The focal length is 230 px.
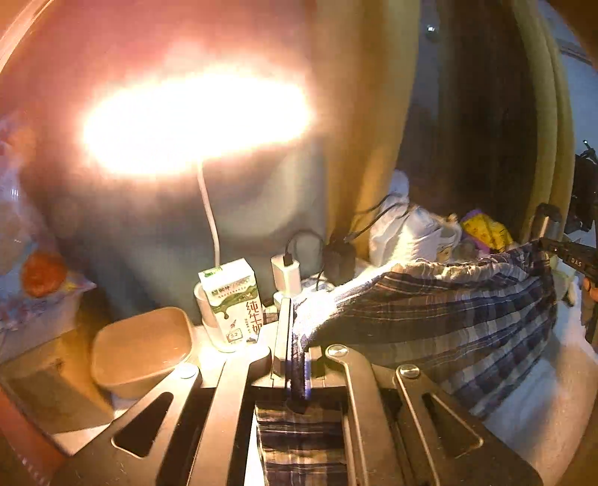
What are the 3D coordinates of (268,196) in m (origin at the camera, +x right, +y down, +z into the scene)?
(-0.033, -0.058, 0.260)

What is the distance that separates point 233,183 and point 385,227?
0.807 ft

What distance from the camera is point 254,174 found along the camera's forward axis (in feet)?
0.77

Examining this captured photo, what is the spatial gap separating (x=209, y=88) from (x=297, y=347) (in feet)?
0.69

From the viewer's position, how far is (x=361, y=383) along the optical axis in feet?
0.20

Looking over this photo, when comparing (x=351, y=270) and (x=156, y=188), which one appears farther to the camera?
(x=351, y=270)

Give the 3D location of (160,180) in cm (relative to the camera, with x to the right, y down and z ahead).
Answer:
(-14.3, -7.0, 20.3)

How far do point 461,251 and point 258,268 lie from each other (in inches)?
16.83

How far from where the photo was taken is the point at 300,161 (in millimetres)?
239

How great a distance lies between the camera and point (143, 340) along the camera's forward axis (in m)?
0.23

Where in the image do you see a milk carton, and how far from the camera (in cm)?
[236,299], 26.6 cm

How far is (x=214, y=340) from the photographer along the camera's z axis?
0.30m

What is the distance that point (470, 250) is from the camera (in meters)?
0.40

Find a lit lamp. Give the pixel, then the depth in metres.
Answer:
[194,119], 0.173 metres

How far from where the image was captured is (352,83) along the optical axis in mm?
243

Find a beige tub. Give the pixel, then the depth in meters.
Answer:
(138, 347), 0.221 meters

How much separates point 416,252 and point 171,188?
34.7cm

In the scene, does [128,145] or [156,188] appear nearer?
[128,145]

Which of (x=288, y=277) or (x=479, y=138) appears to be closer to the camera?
(x=288, y=277)

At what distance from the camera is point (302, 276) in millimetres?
368

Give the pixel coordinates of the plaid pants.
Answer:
[449,329]
